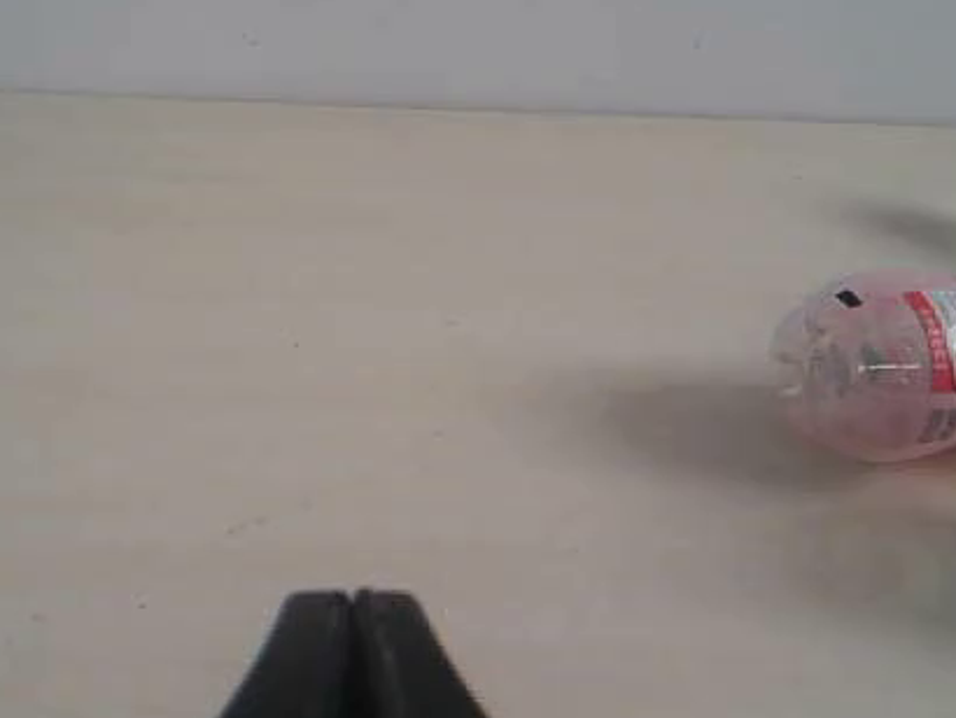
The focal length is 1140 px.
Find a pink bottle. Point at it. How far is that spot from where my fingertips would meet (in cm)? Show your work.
Where the fingertips would meet: pixel (366, 675), depth ≈ 12.0 cm
Pink bottle: pixel (905, 364), depth ≈ 38.0 cm
Forward = object depth - fingertip depth = 38.0 - 12.0 = 26.0 cm
Right of the fingertips ≈ 18.1 cm
Down from the fingertips ≈ -3.4 cm
Straight-line distance = √(forward² + right² + down²) = √(26.0² + 18.1² + (-3.4)²) = 31.9 cm
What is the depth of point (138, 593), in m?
0.354
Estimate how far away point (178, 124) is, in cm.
64.2
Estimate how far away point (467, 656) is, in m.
0.339
